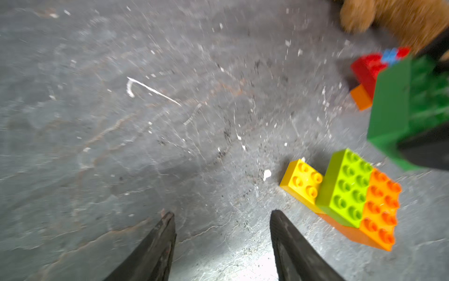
### From the tips of the fingers, how far is it to the orange brick near (381, 206)? Reply in plain English.
It's 0.171 meters.

### The lime brick near (345, 187) closer than 0.07 meters to the fingertips? Return a boolean.
false

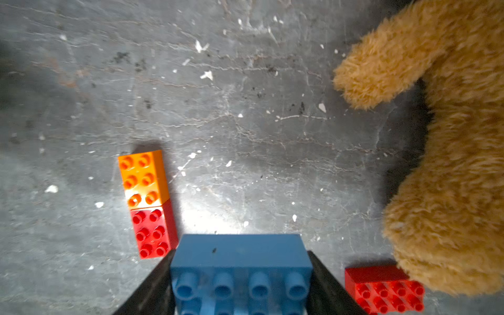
### From the tips of the fingers, how far is it to the blue lego brick near (240, 275)? Reply in plain English.
It's 0.022 meters.

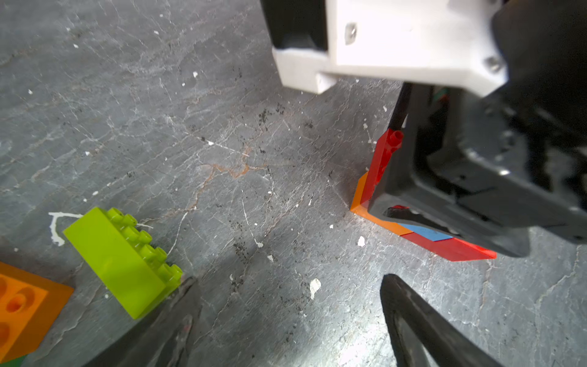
### From the tips of the fingers, how far is it to the lime brick near (117, 251)? Reply in plain English.
It's 0.104 meters.

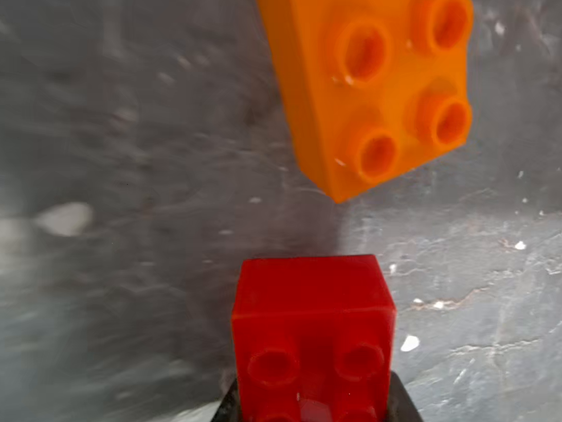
### From the tips of the fingers, how far is it to the small red brick near (312, 314)? Reply in plain English.
It's 0.041 meters.

